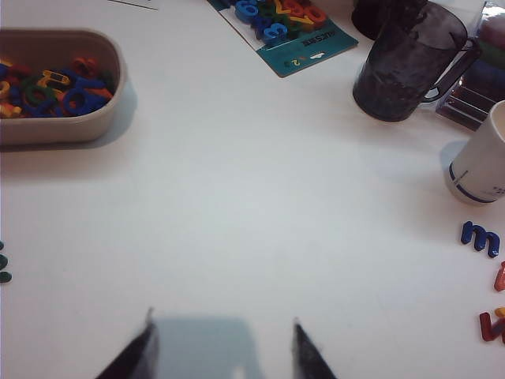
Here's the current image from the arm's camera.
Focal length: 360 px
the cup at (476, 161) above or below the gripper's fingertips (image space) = above
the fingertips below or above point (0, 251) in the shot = below
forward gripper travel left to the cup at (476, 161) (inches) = 9
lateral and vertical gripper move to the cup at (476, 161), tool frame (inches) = right by 8, then down by 3
